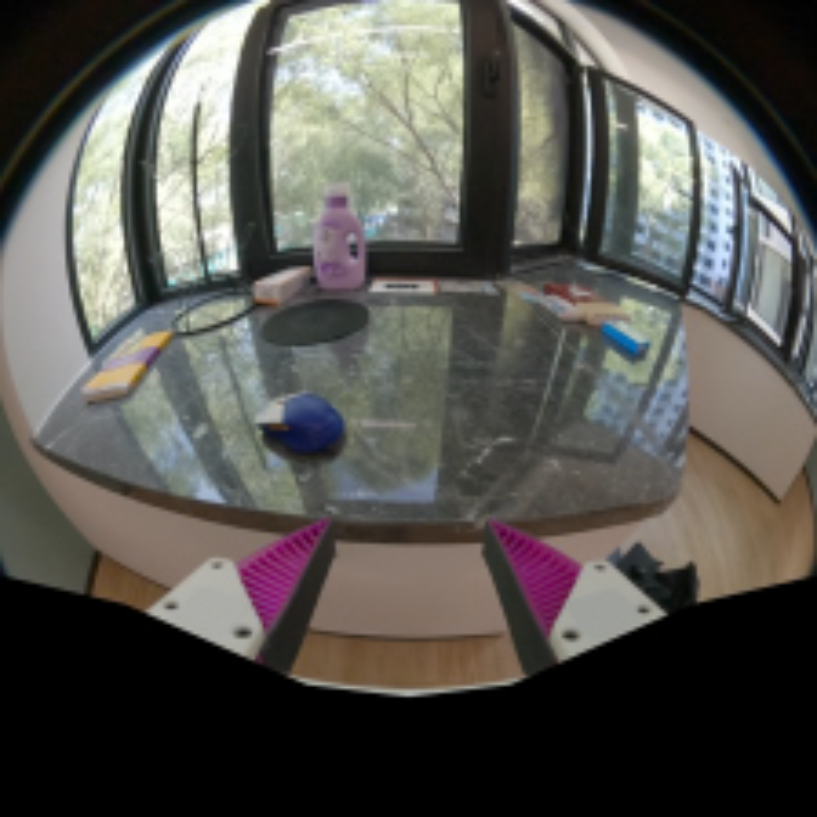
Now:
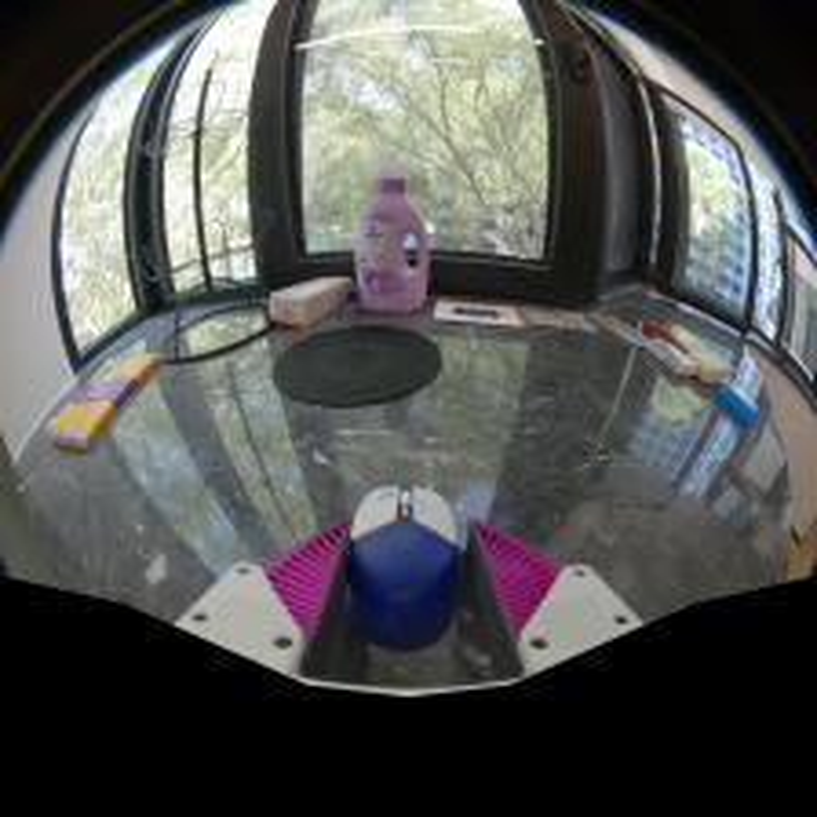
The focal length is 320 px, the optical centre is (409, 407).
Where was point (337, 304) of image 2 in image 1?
[302, 286]
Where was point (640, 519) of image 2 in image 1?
[479, 391]
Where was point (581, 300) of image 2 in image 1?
[490, 271]
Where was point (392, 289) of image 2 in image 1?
[340, 274]
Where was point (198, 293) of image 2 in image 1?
[189, 286]
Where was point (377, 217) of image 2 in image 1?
[327, 224]
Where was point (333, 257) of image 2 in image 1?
[298, 252]
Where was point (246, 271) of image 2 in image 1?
[229, 265]
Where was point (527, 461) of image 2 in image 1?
[409, 363]
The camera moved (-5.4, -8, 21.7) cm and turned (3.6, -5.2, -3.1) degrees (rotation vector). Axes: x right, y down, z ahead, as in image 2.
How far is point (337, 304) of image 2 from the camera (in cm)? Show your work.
Same point in image 1: (302, 286)
Lens distortion: too large to triangulate
Depth by eye: about 58.0 cm
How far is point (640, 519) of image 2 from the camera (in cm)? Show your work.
Same point in image 1: (479, 391)
Lens distortion: too large to triangulate
Depth by eye: about 19.4 cm
